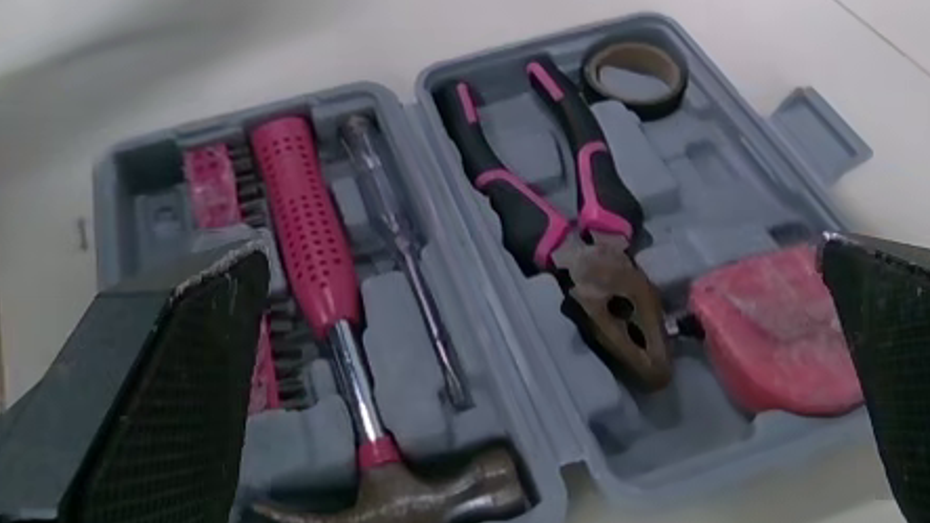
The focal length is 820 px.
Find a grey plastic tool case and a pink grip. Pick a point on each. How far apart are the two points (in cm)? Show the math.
Grey plastic tool case: pixel (731, 181), depth ≈ 30.6 cm
Pink grip: pixel (320, 269), depth ≈ 27.7 cm
Gap across the image ≈ 15.1 cm
Depth gap = 30.6 − 27.7 = 2.9 cm
Straight-line distance = √(gap across the image² + depth gap²) = √(15.1² + 2.9²) = 15.4 cm
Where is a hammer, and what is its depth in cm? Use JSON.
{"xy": [404, 517], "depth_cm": 22.0}
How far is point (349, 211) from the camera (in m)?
0.303
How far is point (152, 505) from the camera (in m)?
0.066
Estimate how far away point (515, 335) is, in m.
0.256
